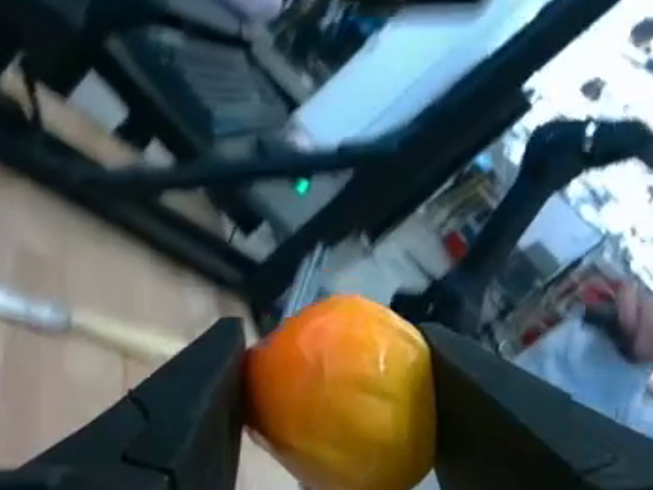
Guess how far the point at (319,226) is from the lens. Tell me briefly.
63.5 centimetres, roughly.
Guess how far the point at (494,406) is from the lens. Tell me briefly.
7.7 centimetres, roughly.
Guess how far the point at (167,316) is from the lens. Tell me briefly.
52.6 centimetres, roughly.
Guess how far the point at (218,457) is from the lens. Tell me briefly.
7.9 centimetres, roughly.
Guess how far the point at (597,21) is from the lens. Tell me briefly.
56.8 centimetres, roughly.
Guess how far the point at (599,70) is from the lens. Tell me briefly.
446.2 centimetres, roughly.
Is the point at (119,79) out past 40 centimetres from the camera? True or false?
true
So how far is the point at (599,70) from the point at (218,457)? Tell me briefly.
Just about 496.0 centimetres.
